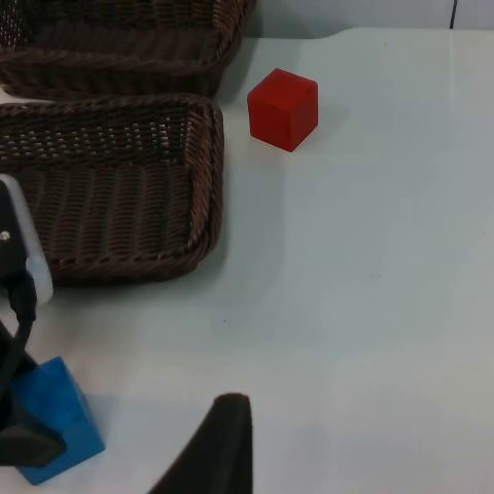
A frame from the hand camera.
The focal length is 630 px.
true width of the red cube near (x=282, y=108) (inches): 2.9
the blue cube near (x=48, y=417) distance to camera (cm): 37.6
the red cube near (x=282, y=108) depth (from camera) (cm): 55.9
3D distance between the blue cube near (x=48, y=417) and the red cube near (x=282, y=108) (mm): 326
